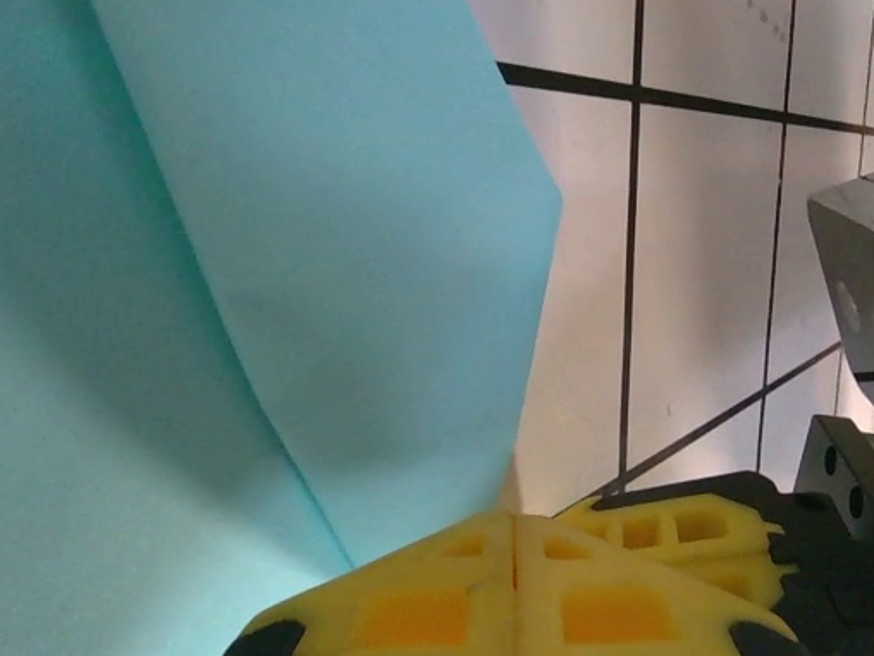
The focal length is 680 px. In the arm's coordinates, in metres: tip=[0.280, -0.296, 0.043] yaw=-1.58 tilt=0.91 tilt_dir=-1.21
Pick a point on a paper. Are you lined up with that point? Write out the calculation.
Paper: pixel (258, 229)
Where the gripper would land, going straight down: (355, 483)
Offset right in the picture: about -0.015 m
Offset up in the picture: about 0.043 m
Picture right, in the arm's axes = (cos(yaw), sin(yaw)) = (cos(-1.58), sin(-1.58)) = (-0.009, -1.000)
Picture up, in the arm's axes = (-sin(yaw), cos(yaw)) = (1.000, -0.009)
Move = offset right * picture right + offset up * picture up = -0.015 * (-0.009, -1.000) + 0.043 * (1.000, -0.009) = (0.043, 0.015) m
Target = tip + move = (0.280, -0.296) + (0.043, 0.015) = (0.323, -0.281) m
Distance to move = sqrt(0.043^2 + 0.015^2) = 0.046 m
Lined up (within 0.02 m)? 0.046 >= 0.02, so no
